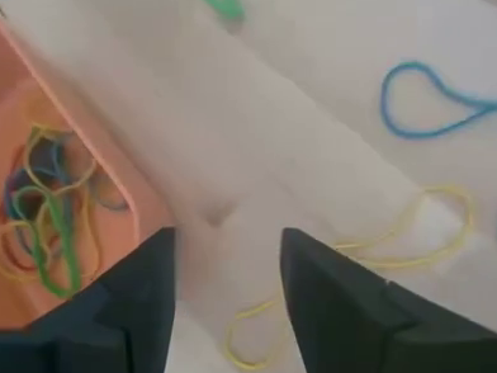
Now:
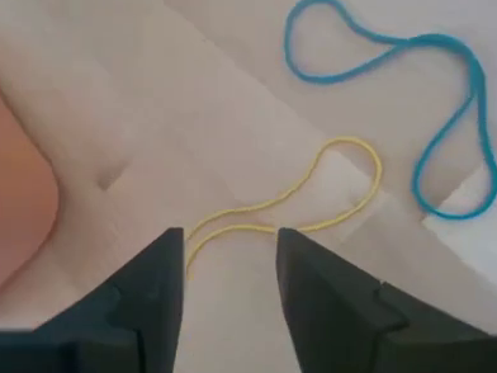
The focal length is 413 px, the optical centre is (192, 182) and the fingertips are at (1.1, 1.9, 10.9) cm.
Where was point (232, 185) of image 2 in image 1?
[334, 226]
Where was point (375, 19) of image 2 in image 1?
[464, 85]
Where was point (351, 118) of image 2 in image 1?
[445, 170]
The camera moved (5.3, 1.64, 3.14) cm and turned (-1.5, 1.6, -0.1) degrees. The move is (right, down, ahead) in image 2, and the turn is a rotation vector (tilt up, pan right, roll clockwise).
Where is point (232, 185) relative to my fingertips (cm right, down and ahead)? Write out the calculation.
Match in image 1: (334, 226)
Lens distortion: small
With the camera's turn undone = (334, 226) rotated by (1.5, -1.6, 0.1) degrees = (321, 215)
Disparity in x = 321 − 232 = 89 px
Pixels from centre = 321 − 192 = 129 px
Depth = (focal length × move right − pixels from centre × move ahead) ÷ disparity = (413 × 5.3 − 129 × 3.14) ÷ 89 = (2188.9 − 405.06) ÷ 89 = 1783.84 ÷ 89 = 20.0 cm
Right of the camera = (x − centre x) × depth ÷ focal length = (232 − 192) × 20.0 ÷ 413 = 1.9 cm
Down from the camera = (y − centre y) × depth ÷ focal length = (185 − 182) × 20.0 ÷ 413 = 0.1 cm
Offset = (right, down, depth) − fingertips = (1.9, 0.1, 20.0) − (1.1, 1.9, 10.9) = (0.8, -1.8, 9.1) cm
Is that point where the fingertips would close? no
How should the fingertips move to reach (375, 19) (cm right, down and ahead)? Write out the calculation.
Match in image 1: (464, 85)
Lens distortion: small
With the camera's turn undone = (464, 85) rotated by (1.5, -1.6, 0.1) degrees = (450, 76)
Disparity in x = 450 − 375 = 75 px
Pixels from centre = 450 − 192 = 258 px
Depth = (focal length × move right − pixels from centre × move ahead) ÷ disparity = (413 × 5.3 − 258 × 3.14) ÷ 75 = (2188.9 − 810.12) ÷ 75 = 1378.78 ÷ 75 = 18.4 cm
Right of the camera ≈ 8.3 cm
Down from the camera ≈ -7.3 cm
Offset = (right, down, depth) − fingertips = (8.3, -7.3, 18.4) − (1.1, 1.9, 10.9) = (7.2, -9.2, 7.5) cm
Is that point where the fingertips would close? no
